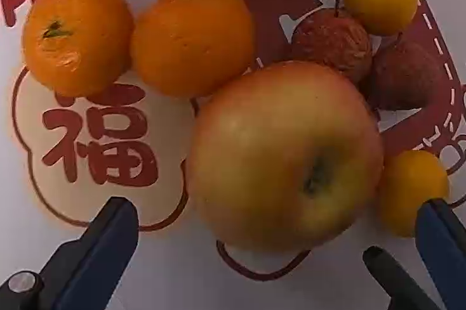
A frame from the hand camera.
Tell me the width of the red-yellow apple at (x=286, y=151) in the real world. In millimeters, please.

59 mm.

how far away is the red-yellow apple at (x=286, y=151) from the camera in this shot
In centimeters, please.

10.2 cm.

